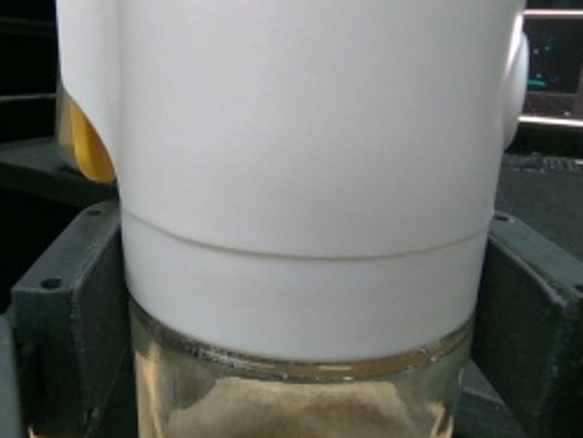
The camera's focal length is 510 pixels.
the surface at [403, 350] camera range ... 3 inches
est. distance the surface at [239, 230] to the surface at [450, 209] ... 1 inch
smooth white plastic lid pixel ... [312, 115]
